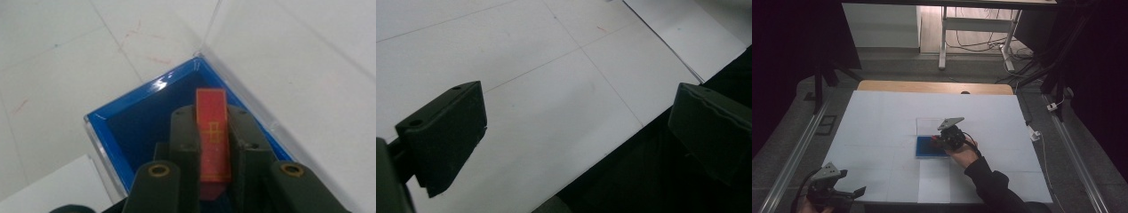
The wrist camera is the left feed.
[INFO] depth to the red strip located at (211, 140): 91 mm
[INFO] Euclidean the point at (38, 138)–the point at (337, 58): 215 mm
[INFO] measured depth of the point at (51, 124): 176 mm
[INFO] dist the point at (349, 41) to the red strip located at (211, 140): 172 mm
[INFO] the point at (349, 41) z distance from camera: 204 mm
